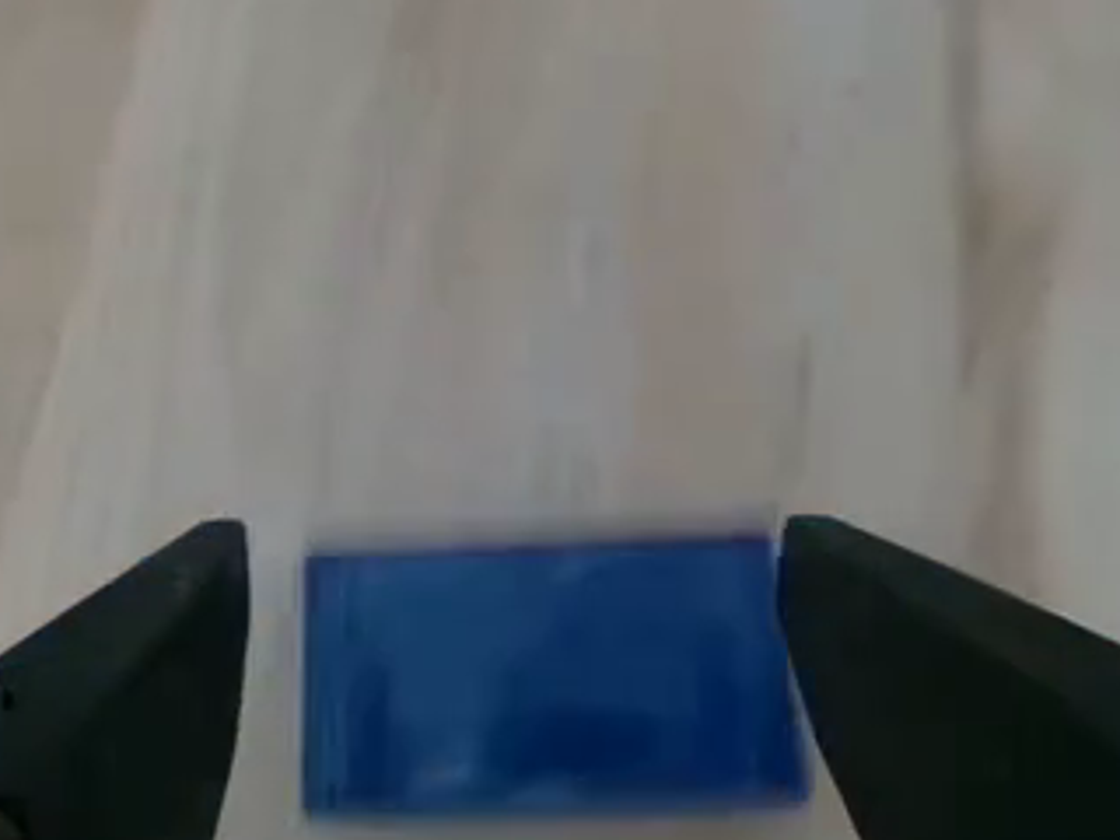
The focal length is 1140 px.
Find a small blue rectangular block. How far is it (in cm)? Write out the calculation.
Position in the image: (554, 670)
Endpoints: (546, 541), (555, 818)
Size in the image = √((555 − 546)² + (818 − 541)²) = 277 px
True size ≈ 3.4 cm
Distance from the camera = focal length × true size / size in the image = 1140 × 3.4 / 277 = 14.0 cm
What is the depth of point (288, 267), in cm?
18.4
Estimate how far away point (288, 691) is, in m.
0.160
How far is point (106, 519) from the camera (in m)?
0.172
